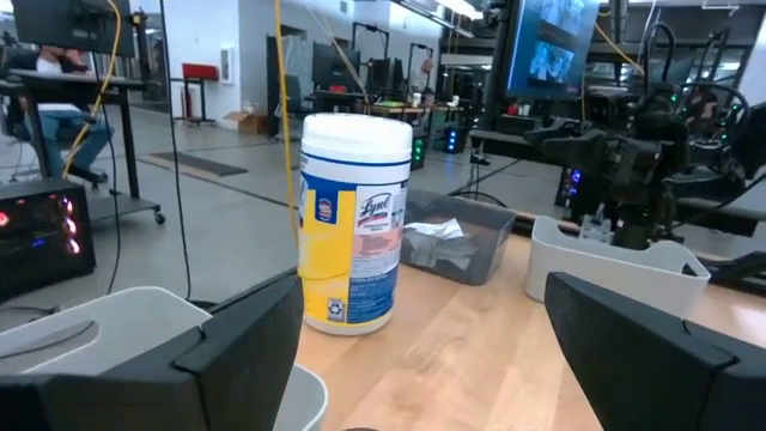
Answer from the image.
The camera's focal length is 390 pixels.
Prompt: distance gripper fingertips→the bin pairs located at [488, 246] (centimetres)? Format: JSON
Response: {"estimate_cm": 41.2}

